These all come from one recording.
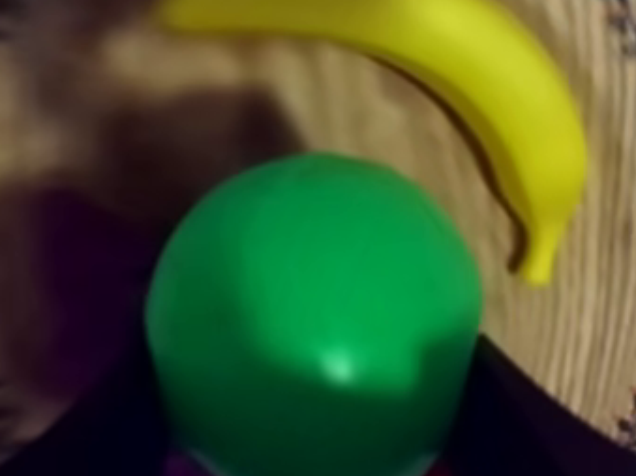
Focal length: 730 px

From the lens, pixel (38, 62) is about 21.9 cm away.
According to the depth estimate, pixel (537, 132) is 21.7 cm from the camera.
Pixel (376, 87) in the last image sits 24.2 cm from the camera.
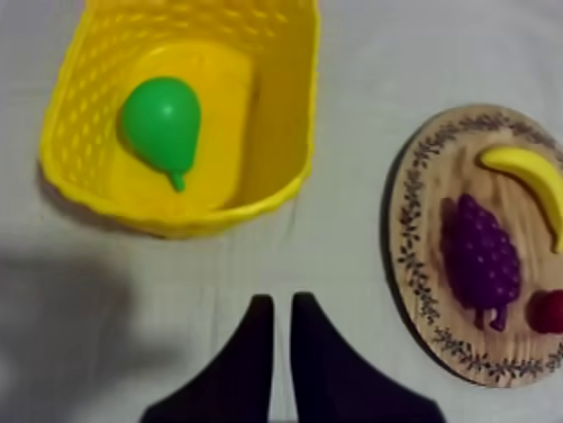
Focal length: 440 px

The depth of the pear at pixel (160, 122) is 34.0 cm.
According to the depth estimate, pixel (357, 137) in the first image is 24.5 cm from the camera.
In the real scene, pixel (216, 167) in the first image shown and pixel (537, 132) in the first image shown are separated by 10.6 cm, point to point.
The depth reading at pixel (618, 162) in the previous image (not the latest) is 25.5 cm.
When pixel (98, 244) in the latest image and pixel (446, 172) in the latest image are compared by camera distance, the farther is pixel (446, 172) in the latest image.
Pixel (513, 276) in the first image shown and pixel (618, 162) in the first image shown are 5.9 cm apart.
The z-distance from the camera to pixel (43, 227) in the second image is 35.9 cm.
